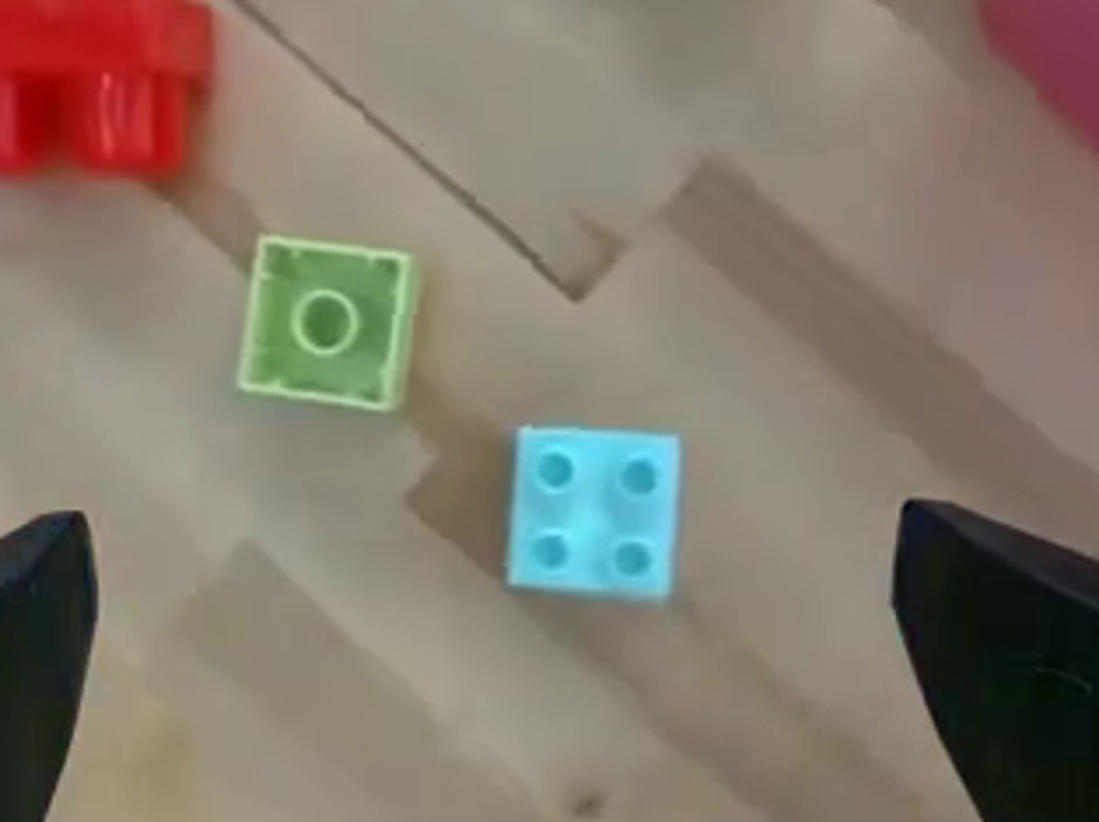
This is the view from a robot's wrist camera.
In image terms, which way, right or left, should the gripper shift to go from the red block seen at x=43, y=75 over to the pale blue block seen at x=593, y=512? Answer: right
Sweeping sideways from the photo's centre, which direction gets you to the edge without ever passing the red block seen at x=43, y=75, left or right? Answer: right
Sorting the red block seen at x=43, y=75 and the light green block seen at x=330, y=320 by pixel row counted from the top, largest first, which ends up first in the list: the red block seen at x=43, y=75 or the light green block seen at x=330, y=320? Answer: the light green block
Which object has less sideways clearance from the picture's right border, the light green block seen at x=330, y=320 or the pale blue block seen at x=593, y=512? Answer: the pale blue block
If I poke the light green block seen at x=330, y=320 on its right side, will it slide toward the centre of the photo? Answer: no
